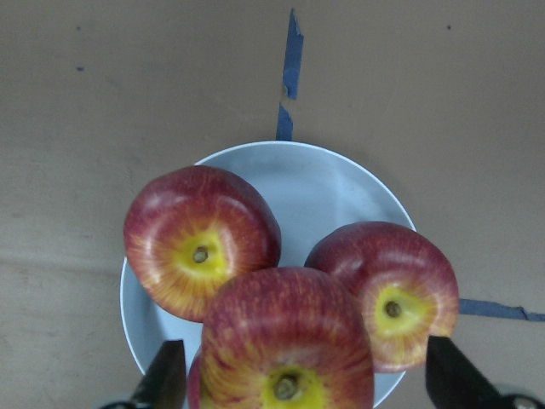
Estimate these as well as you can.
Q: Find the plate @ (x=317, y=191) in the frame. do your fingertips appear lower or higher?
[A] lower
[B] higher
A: [A]
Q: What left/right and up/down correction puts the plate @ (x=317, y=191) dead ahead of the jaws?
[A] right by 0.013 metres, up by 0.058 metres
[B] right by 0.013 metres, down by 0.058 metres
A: [A]
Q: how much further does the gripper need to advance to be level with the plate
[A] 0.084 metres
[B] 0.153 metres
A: [A]
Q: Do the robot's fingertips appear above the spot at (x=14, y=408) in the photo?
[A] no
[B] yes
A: [B]
